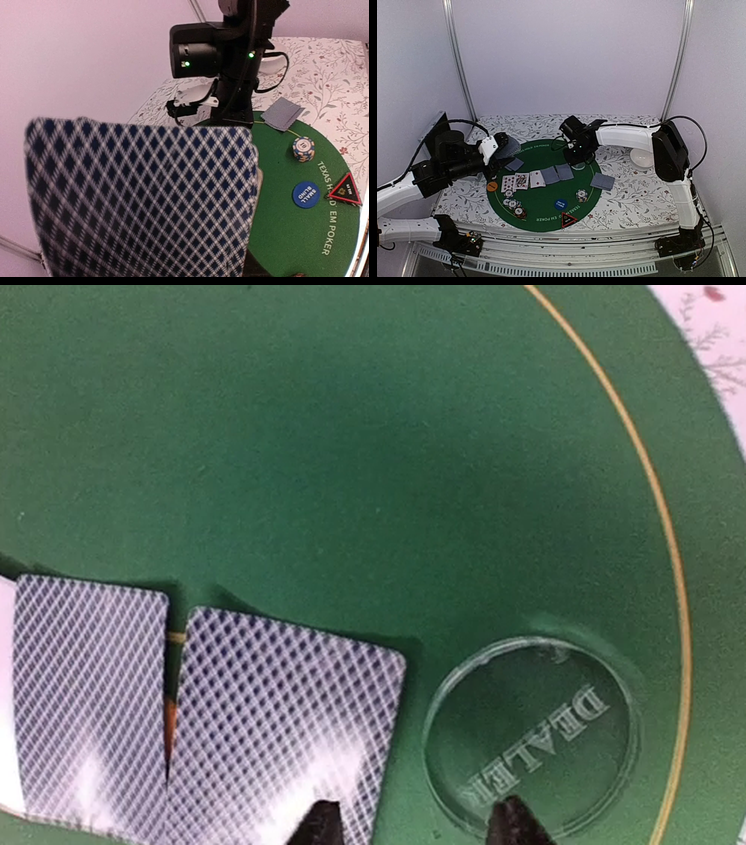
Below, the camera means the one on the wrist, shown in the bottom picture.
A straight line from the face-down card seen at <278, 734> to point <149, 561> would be 0.063 m long.
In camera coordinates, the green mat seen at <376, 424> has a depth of 0.139 m.
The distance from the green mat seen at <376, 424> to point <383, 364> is 0.018 m.
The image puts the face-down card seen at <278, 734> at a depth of 0.137 m.
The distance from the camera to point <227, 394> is 0.143 m.
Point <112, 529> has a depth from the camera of 0.146 m.
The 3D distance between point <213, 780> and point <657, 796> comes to 0.133 m.
